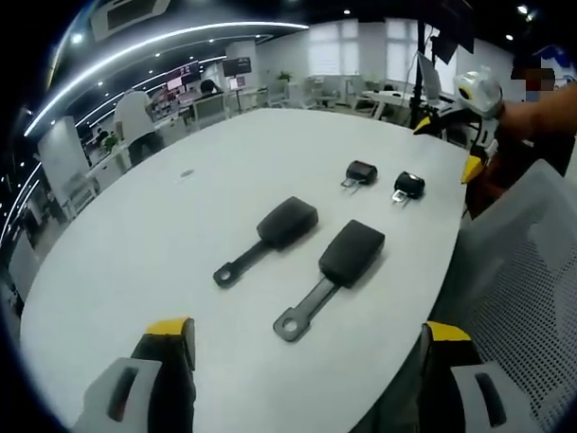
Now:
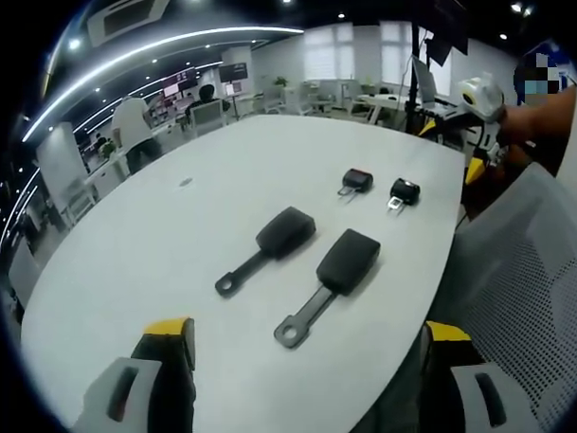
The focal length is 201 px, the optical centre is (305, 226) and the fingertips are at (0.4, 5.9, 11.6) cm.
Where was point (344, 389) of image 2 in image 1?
[346, 387]
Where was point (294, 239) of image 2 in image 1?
[296, 229]
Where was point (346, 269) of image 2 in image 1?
[349, 260]
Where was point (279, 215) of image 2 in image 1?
[281, 205]
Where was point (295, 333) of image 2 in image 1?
[295, 325]
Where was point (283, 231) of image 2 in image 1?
[285, 222]
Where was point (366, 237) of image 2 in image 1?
[370, 228]
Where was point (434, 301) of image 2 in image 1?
[439, 296]
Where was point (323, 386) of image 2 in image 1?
[324, 382]
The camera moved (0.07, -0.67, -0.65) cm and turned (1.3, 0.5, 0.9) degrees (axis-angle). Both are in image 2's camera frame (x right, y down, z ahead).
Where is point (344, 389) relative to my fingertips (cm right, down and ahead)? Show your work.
Same point in image 1: (346, 387)
Lens distortion: too large to triangulate
Estimated depth ≈ 13.6 cm
Right of the camera ≈ 3.5 cm
Down from the camera ≈ 14.9 cm
From the fingertips = (right, down, depth) - fingertips = (3.5, 14.9, 13.6) - (0.4, 5.9, 11.6) = (3.1, 9.0, 2.0) cm
If I closed now, would that point be between the fingertips? no
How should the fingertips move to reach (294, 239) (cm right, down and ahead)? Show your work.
Same point in image 1: (296, 229)
Lens distortion: small
With the camera's turn undone = (296, 229) rotated by (-1.3, -0.5, -0.9) degrees = (294, 234)
Disparity in y = 234 - 239 = -5 px, too small to triangulate
Estimated depth ≈ 25.8 cm
Right of the camera = (x - centre x) * depth / focal length = (294 - 305) * 25.8 / 201 = -1.4 cm
Down from the camera = (y - centre y) * depth / focal length = (239 - 226) * 25.8 / 201 = 1.7 cm
From the fingertips = (right, down, depth) - fingertips = (-1.4, 1.7, 25.8) - (0.4, 5.9, 11.6) = (-1.8, -4.2, 14.2) cm
If I closed now, would that point be between the fingertips? no
